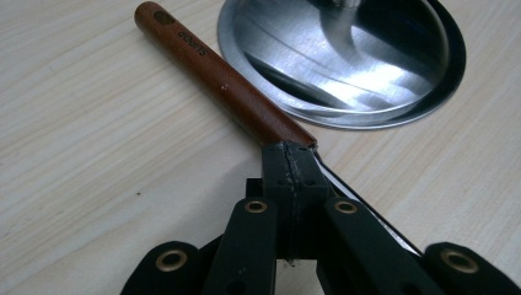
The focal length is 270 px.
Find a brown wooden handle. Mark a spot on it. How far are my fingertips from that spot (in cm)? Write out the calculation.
Where the fingertips would meet: pixel (283, 165), depth ≈ 11.4 cm
Brown wooden handle: pixel (257, 113), depth ≈ 10.2 cm
Forward = object depth - fingertip depth = 10.2 - 11.4 = -1.2 cm
Right of the fingertips ≈ -1.1 cm
Down from the fingertips ≈ -2.0 cm
Total distance = √(forward² + right² + down²) = √((-1.2)² + (-1.1)² + (-2.0)²) = 2.6 cm
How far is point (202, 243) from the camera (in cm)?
10.7
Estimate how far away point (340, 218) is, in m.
0.07
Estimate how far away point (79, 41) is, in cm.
15.7
